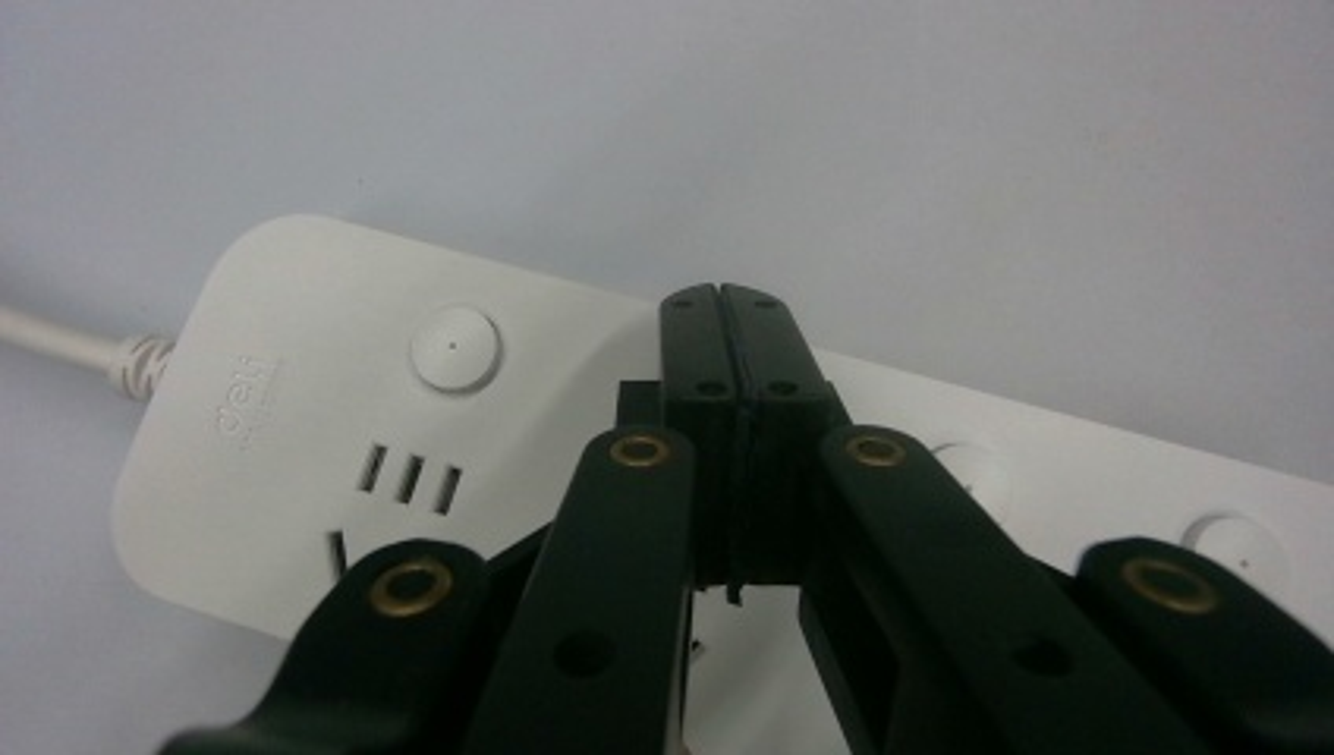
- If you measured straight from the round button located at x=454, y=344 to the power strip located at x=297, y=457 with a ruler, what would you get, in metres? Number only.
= 0.031
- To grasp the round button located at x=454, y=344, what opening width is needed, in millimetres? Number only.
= 14
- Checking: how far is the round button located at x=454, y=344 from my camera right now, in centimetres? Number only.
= 11.2
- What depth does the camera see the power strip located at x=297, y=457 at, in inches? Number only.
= 4.3
